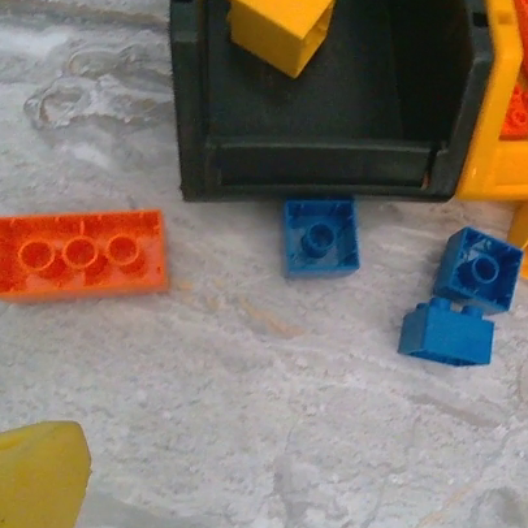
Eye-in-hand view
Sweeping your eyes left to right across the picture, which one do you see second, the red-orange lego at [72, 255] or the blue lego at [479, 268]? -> The blue lego.
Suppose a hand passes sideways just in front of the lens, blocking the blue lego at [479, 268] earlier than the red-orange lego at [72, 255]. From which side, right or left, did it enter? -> Right.
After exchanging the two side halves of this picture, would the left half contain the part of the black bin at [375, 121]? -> Yes.
